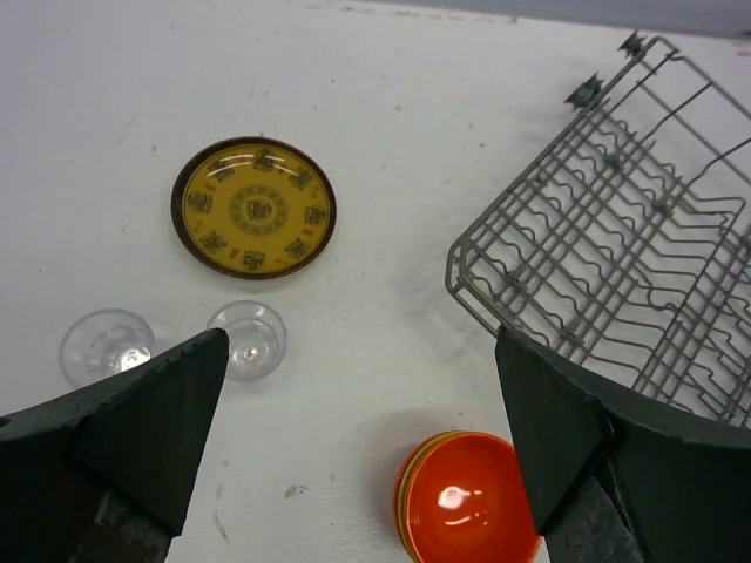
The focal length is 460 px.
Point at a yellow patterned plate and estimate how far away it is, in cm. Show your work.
Location: (254, 205)
Endpoints: (171, 208), (335, 208)
Size in pixels = 335 - 171 = 164 px
Real size ~ 14.9 cm
Distance = focal length * real size / size in pixels = 460 * 14.9 / 164 = 41.8 cm
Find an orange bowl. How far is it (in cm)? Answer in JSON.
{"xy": [467, 513], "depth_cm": 36.8}
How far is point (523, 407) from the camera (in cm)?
12.2
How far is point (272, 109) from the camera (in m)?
0.497
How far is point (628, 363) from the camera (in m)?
0.499
